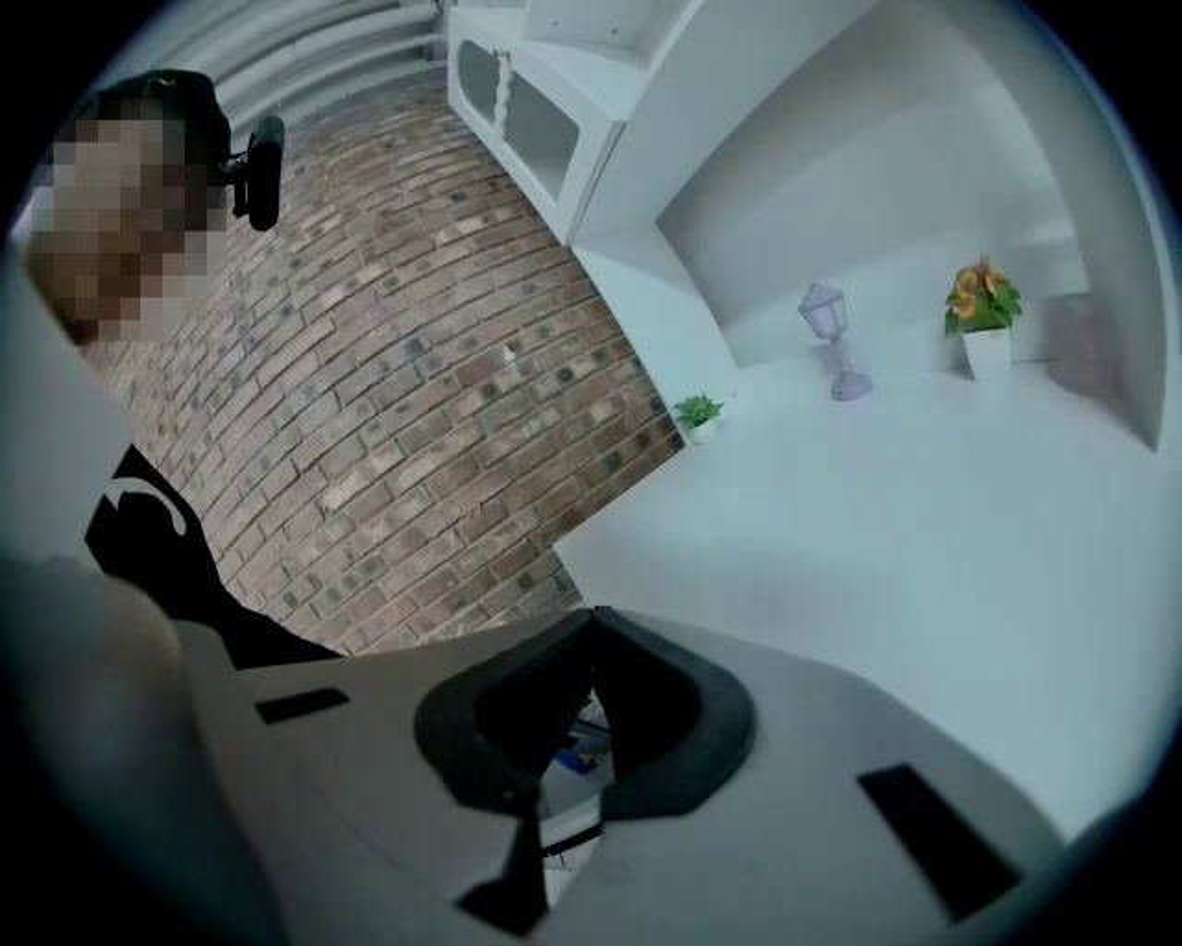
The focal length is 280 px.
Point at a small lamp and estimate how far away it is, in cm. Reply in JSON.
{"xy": [822, 307], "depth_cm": 32.0}
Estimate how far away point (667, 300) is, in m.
0.559
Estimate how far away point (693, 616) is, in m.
0.219
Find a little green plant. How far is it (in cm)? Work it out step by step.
Pixel: (695, 412)
Opposite edges: (677, 417), (721, 402)
Span in the image = √((721 − 677)² + (417 − 402)²) = 46 px
Physical span ≈ 9.2 cm
Depth = focal length × physical span ÷ span in the image = 280 × 9.2 ÷ 46 = 56.0 cm
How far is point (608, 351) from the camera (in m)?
0.670
